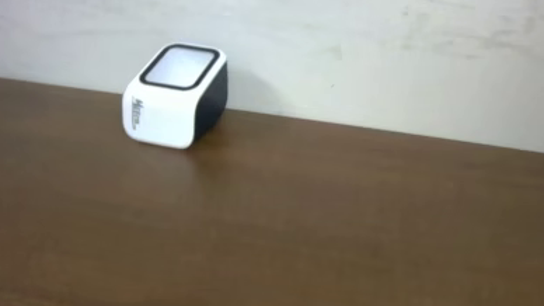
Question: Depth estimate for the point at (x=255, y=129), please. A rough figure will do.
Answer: 24 inches

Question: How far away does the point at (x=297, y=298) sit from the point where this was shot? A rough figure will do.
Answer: 13 inches

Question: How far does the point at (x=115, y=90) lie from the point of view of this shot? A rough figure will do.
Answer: 28 inches

